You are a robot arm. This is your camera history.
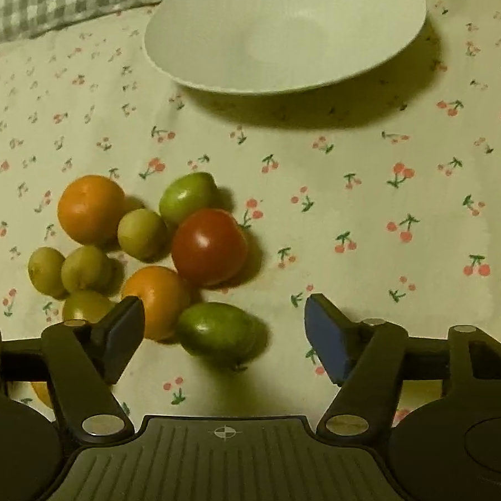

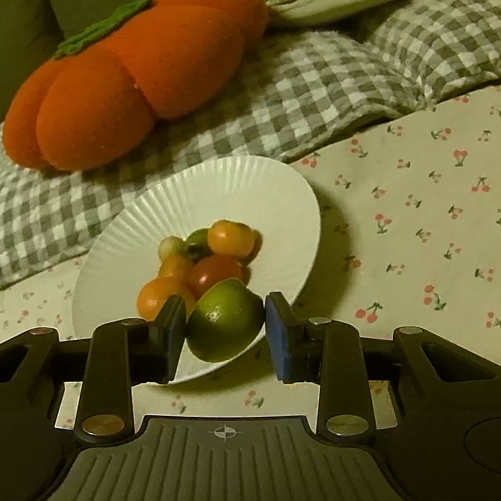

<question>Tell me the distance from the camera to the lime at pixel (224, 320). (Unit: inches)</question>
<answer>5.1</answer>
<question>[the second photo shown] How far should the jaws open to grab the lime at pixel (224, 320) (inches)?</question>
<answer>1.1</answer>
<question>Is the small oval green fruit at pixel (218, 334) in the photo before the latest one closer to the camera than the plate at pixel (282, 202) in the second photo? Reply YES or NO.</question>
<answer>YES</answer>
